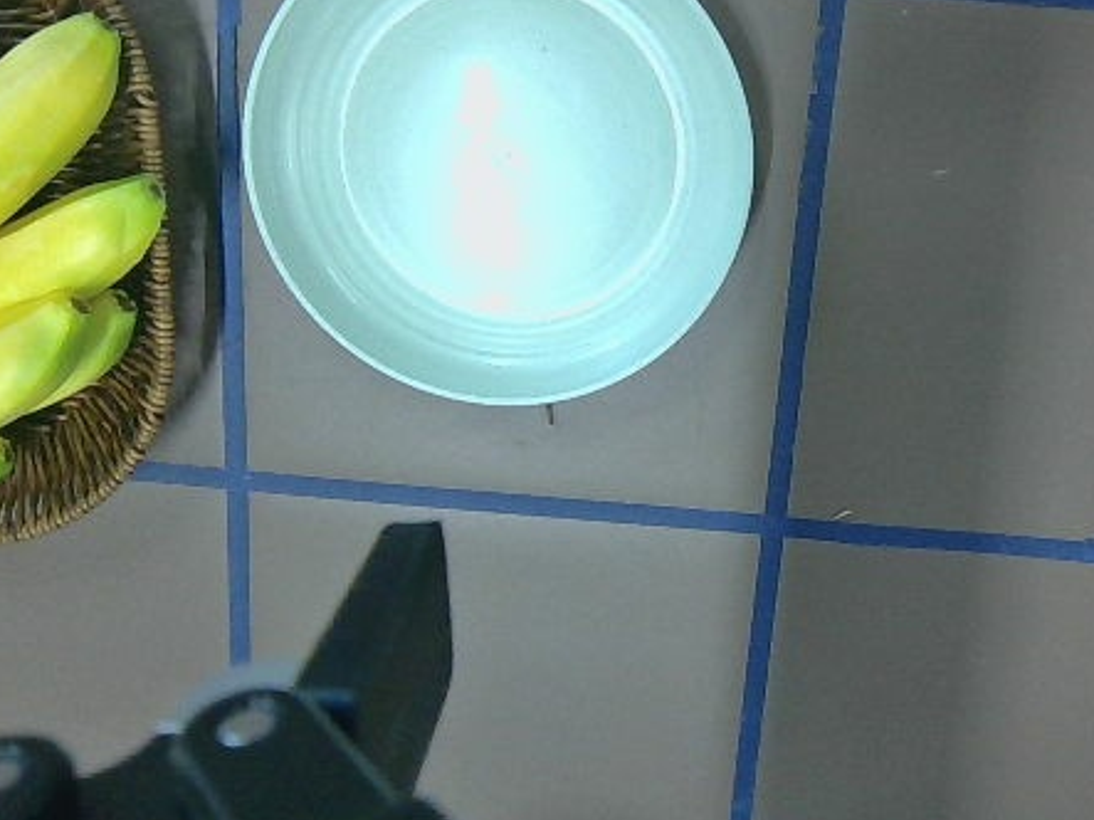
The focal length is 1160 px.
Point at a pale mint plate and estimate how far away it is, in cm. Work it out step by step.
Location: (500, 156)
Opposite edges: (245, 150), (751, 150)
Apparent size = 751 − 245 = 506 px
Actual size ≈ 19.4 cm
Depth = focal length × actual size / apparent size = 1160 × 19.4 / 506 = 44.5 cm
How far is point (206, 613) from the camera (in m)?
0.53
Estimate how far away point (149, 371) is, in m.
0.46
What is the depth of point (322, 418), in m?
0.50
